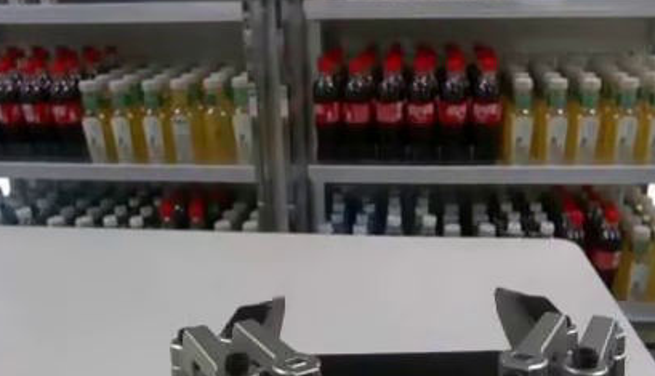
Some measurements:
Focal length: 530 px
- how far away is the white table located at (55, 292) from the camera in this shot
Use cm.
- Depth: 58.3 centimetres.
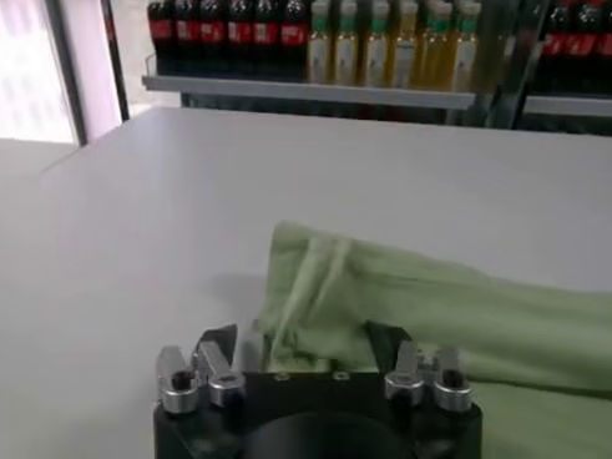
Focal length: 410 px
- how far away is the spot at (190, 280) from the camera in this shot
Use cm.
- Depth: 29.2 centimetres.
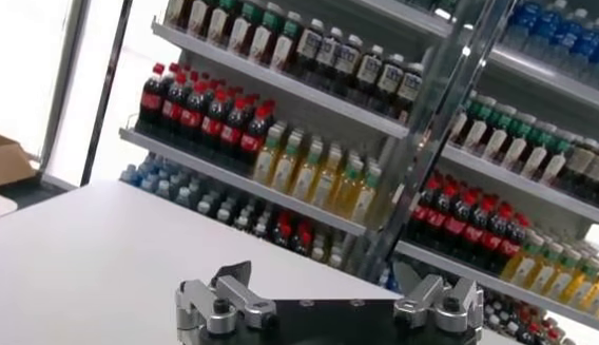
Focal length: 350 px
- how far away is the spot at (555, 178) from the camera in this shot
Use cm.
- Depth: 116.6 centimetres.
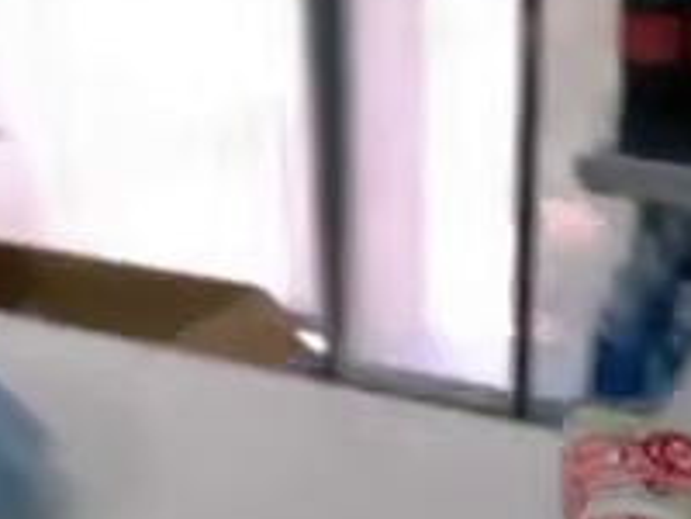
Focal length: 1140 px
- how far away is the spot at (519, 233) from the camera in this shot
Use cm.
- Depth: 113.0 centimetres.
